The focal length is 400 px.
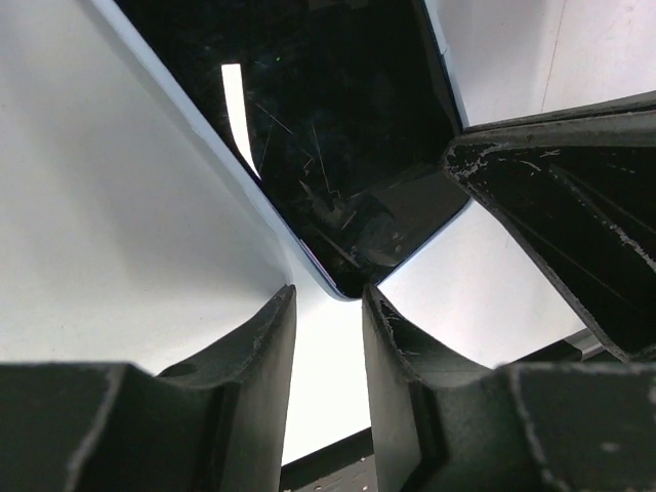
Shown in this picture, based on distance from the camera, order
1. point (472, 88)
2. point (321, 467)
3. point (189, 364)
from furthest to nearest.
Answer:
point (321, 467) → point (472, 88) → point (189, 364)

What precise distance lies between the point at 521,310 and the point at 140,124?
8.49 inches

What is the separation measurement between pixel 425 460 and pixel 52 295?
0.113 m

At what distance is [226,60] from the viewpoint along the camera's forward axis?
10.1 cm

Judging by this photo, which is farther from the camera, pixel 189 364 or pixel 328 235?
pixel 328 235

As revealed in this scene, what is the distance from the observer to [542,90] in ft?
0.549

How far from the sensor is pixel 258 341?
9.2cm

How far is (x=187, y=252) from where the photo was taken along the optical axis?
0.130 m

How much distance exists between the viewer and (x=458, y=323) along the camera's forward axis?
0.211m

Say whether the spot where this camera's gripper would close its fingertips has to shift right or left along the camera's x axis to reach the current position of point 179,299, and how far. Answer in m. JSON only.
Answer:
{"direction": "left", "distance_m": 0.050}

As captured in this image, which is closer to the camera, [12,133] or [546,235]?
[12,133]

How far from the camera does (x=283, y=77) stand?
0.358 feet

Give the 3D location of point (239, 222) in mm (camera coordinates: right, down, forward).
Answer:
(-31, -9, 133)

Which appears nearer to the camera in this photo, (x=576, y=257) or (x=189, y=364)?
(x=189, y=364)

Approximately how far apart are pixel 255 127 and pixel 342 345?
107 mm

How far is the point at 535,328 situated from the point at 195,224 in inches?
8.56

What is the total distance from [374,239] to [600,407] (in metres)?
0.117

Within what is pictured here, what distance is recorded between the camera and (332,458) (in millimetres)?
213

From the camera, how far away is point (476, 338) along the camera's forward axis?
225 mm

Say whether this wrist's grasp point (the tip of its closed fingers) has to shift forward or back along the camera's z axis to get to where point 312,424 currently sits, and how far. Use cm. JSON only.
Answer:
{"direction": "forward", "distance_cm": 4.6}

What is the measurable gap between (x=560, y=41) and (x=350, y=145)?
4.16 inches

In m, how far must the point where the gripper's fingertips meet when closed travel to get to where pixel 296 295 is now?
0.013

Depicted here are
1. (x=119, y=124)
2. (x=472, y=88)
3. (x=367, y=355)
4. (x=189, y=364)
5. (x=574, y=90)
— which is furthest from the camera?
(x=574, y=90)

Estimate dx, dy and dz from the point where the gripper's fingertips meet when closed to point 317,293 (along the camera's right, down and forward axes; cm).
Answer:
(-0.4, 0.0, 1.2)

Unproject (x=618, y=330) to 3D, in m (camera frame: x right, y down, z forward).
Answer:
(0.079, 0.022, 0.109)

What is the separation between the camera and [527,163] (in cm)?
11.5

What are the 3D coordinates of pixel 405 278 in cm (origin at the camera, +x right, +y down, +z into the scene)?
(3.3, 1.3, 17.8)
